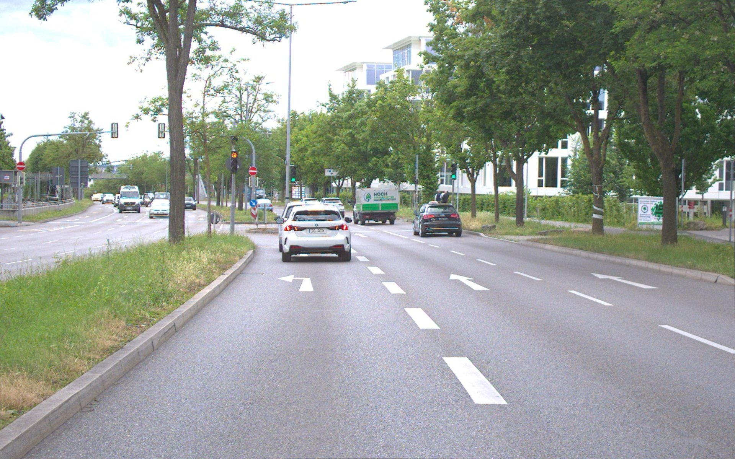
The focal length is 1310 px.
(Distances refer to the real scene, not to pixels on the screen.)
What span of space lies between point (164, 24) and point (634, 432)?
28.8 metres

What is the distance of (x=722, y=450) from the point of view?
8.33m

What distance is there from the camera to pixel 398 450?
8365 mm

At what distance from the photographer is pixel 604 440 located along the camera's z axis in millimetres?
8627

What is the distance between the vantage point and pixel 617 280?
2604 cm

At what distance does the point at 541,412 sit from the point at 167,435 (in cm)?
292

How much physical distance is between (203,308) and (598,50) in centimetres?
1963

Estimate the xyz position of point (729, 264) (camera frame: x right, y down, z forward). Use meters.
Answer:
(7.38, 0.79, 26.59)

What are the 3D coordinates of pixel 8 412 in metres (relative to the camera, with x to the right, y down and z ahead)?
(-2.38, 1.24, 8.75)

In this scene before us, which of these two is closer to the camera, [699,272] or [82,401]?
[82,401]

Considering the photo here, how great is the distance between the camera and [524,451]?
823 centimetres

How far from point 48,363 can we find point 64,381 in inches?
15.0

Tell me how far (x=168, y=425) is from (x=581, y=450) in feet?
9.22

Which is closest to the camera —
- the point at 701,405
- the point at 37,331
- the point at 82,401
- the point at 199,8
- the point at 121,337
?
the point at 82,401

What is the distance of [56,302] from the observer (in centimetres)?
1475

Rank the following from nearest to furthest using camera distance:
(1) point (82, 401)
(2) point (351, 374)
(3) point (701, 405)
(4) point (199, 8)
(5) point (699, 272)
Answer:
(1) point (82, 401)
(3) point (701, 405)
(2) point (351, 374)
(5) point (699, 272)
(4) point (199, 8)

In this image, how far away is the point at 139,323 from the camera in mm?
14959

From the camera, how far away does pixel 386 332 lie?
52.5 feet

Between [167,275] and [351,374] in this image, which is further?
[167,275]

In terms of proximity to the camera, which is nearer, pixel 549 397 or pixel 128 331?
pixel 549 397

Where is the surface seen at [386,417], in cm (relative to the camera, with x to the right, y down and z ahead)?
(15, 137, 939)

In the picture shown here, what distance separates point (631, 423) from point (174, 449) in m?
3.32

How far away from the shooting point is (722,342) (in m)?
14.8
